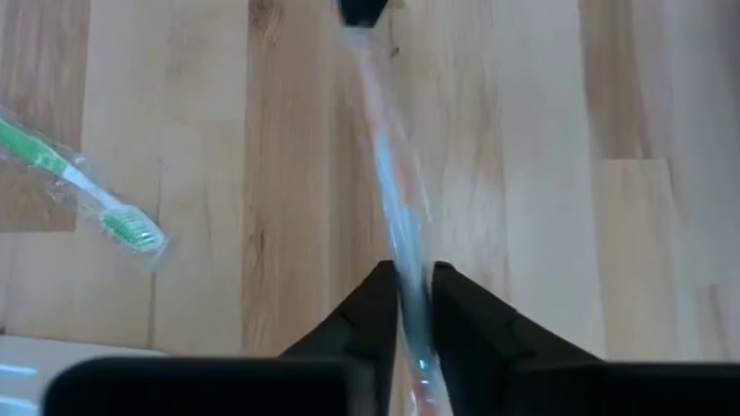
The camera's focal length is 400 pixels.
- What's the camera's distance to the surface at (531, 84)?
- 0.201 m
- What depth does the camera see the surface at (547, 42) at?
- 0.203 m
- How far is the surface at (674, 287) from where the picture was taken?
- 0.185 m
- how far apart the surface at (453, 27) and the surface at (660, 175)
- 0.128 m
